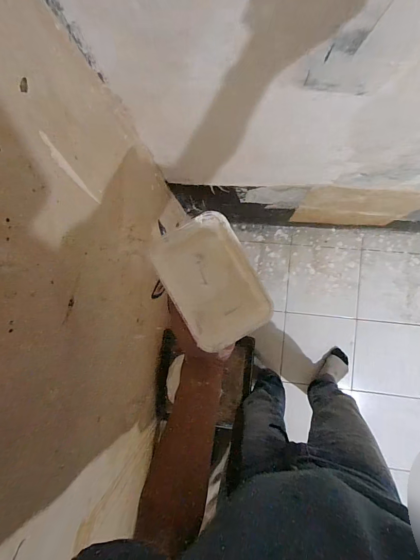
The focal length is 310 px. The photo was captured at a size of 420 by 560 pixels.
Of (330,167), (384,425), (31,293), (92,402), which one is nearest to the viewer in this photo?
(31,293)

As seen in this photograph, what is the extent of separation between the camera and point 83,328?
1.639ft

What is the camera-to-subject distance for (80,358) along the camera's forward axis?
1.659 ft

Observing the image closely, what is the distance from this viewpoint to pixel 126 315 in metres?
0.683

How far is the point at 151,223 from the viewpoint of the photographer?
0.794 metres

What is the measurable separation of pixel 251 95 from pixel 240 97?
1.9 cm

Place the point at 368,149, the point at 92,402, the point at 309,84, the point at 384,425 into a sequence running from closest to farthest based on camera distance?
the point at 309,84, the point at 92,402, the point at 368,149, the point at 384,425

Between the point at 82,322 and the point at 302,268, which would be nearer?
the point at 82,322

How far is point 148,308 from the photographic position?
0.788 metres

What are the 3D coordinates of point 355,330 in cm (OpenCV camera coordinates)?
(60.7, 20.9, 127.5)

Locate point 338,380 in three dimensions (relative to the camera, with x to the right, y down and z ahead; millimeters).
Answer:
(533, 416, 1268)

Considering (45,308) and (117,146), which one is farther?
(117,146)

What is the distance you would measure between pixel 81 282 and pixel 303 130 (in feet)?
1.675

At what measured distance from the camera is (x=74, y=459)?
507 millimetres

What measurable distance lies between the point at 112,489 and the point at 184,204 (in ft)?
2.804

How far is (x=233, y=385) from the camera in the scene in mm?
936

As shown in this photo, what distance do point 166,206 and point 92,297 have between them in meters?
0.475

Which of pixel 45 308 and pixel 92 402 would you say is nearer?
pixel 45 308

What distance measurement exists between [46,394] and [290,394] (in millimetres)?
960

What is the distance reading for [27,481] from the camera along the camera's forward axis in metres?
0.401

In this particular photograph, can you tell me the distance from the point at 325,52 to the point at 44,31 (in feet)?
1.113

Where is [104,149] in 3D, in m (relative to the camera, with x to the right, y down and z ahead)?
(-0.178, -0.220, 0.515)

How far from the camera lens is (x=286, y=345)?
1294 mm
